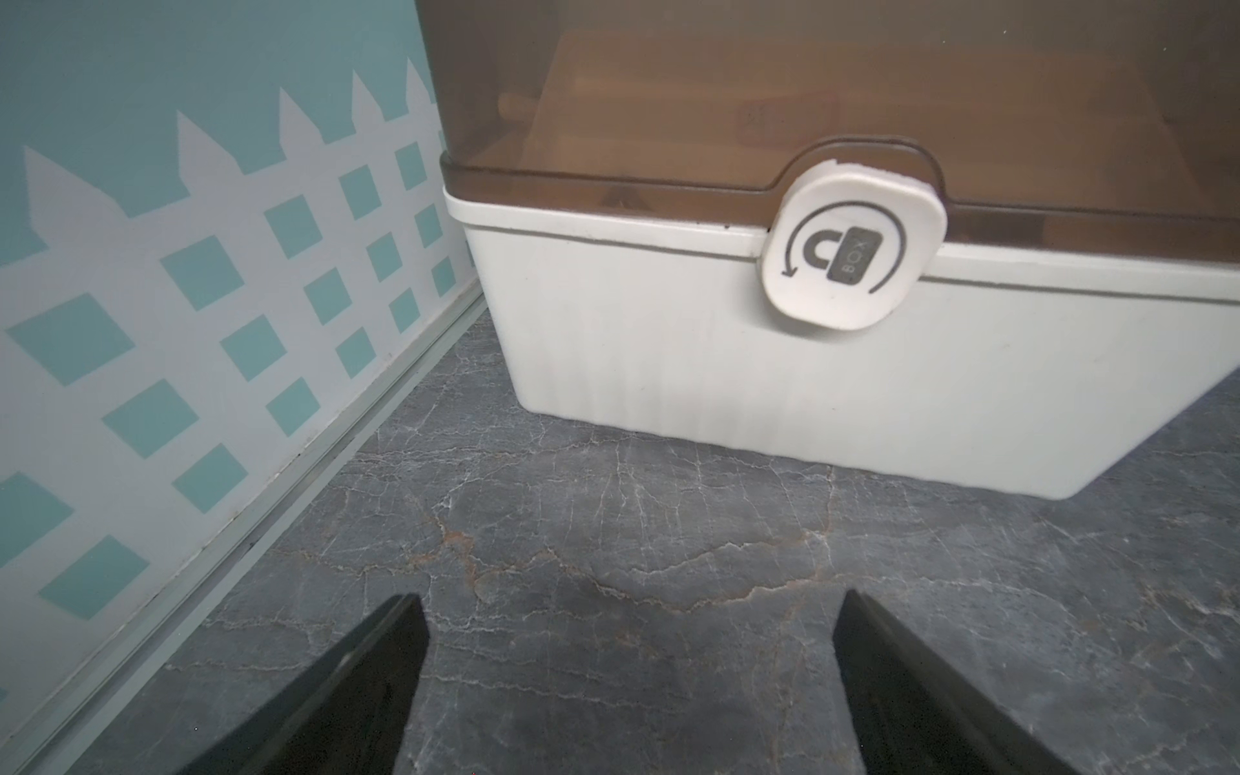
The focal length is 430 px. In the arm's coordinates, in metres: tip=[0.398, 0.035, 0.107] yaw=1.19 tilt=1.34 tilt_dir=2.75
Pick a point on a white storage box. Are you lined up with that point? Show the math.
White storage box: at (671, 349)
Going straight down, the gripper lands at: (623, 742)
Offset right in the picture ≈ 0.021 m
Offset up in the picture ≈ 0.112 m
Picture right, in the arm's axes = (cos(yaw), sin(yaw)) = (cos(1.19), sin(1.19)) = (0.372, 0.928)
Picture up, in the arm's axes = (-sin(yaw), cos(yaw)) = (-0.928, 0.372)
Move = offset right × picture right + offset up × picture up = 0.021 × (0.372, 0.928) + 0.112 × (-0.928, 0.372) = (-0.096, 0.061) m
Goal = tip + move = (0.398, 0.035) + (-0.096, 0.061) = (0.302, 0.096) m
Length of the move = √((-0.096)² + 0.061²) = 0.114 m
Lined up (within 0.02 m)? 0.114 ≥ 0.02, so no
